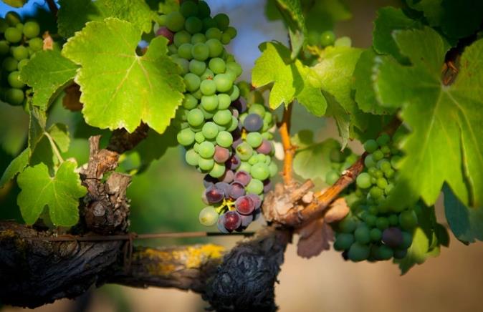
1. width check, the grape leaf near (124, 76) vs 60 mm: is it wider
Yes
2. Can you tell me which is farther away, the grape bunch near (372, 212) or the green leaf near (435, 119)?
The grape bunch lies farther out.
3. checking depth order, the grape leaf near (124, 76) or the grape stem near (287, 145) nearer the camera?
That's the grape leaf.
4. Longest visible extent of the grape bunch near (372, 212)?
Looks like 121 mm.
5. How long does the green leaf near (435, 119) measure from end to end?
Looks like 139 mm.
